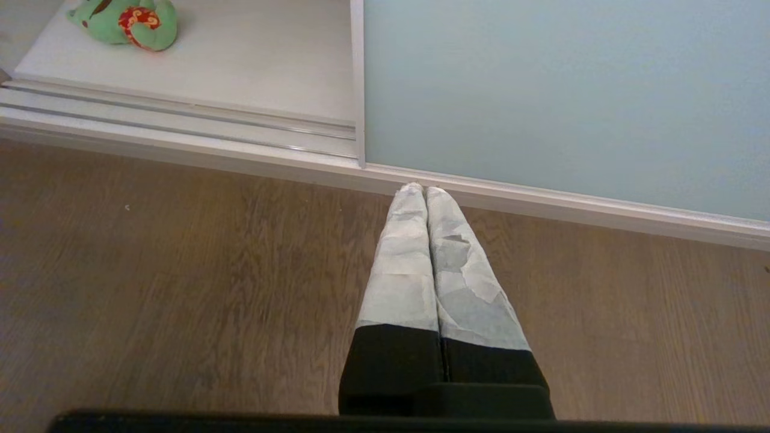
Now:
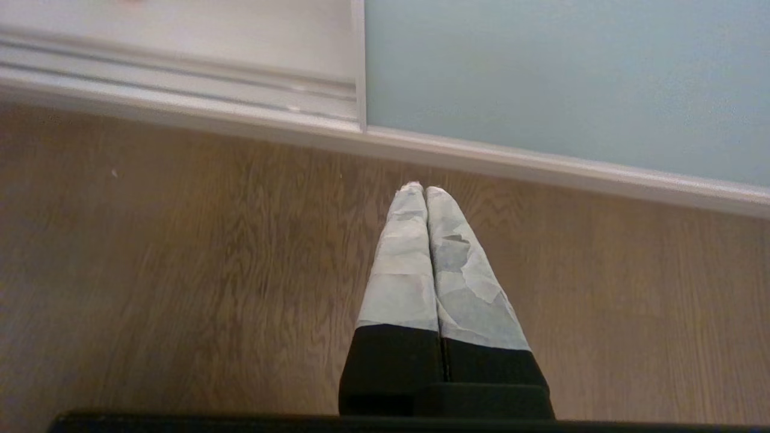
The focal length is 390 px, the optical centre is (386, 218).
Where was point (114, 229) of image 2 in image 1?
[124, 260]
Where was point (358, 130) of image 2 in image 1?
[357, 167]
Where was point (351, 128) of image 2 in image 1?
[350, 165]
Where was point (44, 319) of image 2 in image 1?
[49, 347]
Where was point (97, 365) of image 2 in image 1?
[98, 393]
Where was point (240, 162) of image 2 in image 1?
[246, 197]
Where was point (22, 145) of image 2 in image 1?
[43, 182]
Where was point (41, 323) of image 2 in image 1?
[46, 351]
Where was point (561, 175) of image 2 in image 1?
[547, 207]
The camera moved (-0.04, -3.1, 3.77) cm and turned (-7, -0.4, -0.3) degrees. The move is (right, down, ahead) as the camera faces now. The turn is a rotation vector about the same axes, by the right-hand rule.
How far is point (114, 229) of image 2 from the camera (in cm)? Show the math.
Match in image 1: (124, 260)
Lens distortion: small
Without the rotation = (124, 260) rotated by (7, 0.4, 0.3) degrees = (129, 211)
Disparity in y = 211 - 229 = -18 px
Pixels from centre = 211 - 218 = -7 px
Depth = (focal length * move down - pixels from centre * move ahead) / disparity = (390 * (-3.1) - (-7) * 3.77) / (-18) = (-1209 - (-26.39)) / (-18) = -1182.61 / (-18) = 65.7 cm
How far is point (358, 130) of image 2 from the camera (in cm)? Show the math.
Match in image 1: (357, 167)
Lens distortion: small
Without the rotation = (357, 167) rotated by (7, 0.4, 0.3) degrees = (359, 117)
Disparity in y = 117 - 130 = -13 px
Pixels from centre = 117 - 218 = -101 px
Depth = (focal length * move down - pixels from centre * move ahead) / disparity = (390 * (-3.1) - (-101) * 3.77) / (-13) = (-1209 - (-380.77)) / (-13) = -828.23 / (-13) = 63.7 cm
